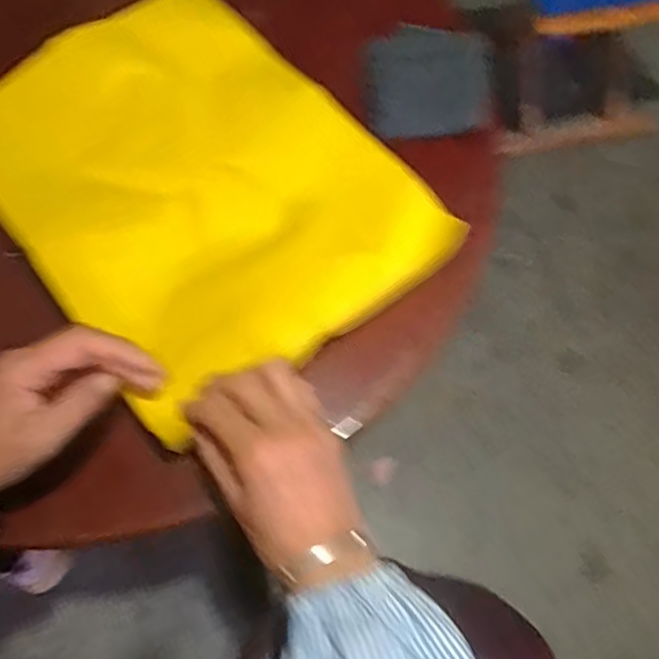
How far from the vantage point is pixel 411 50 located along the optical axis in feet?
1.848

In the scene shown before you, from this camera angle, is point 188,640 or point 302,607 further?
point 188,640

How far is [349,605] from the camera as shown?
12.65 inches

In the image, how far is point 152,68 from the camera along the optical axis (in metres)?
0.515

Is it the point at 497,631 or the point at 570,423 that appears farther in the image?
the point at 570,423

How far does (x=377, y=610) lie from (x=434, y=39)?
484 millimetres

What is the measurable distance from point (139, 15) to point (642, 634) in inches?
41.46

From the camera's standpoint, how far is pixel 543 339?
1.065 meters

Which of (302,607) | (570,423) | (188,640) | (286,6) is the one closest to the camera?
(302,607)

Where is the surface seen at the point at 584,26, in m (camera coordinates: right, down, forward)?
(0.371, -0.442, 0.909)

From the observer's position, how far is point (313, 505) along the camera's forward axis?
0.347 m

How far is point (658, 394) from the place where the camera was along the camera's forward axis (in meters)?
1.034

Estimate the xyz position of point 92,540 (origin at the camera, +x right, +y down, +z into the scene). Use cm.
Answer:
(-17.1, 15.2, 43.2)

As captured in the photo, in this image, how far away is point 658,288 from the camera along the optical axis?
107.2 cm

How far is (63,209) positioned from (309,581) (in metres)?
0.348

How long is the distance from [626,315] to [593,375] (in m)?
0.116

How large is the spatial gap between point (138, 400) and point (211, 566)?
1.793ft

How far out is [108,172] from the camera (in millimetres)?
494

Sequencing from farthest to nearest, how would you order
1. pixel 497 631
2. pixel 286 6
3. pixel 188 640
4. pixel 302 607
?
pixel 188 640 > pixel 286 6 > pixel 497 631 > pixel 302 607

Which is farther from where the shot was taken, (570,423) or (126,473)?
(570,423)

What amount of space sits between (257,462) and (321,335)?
0.454 feet

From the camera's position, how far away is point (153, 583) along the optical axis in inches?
34.02

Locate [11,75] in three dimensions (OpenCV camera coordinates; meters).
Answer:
(-0.273, -0.218, 0.512)
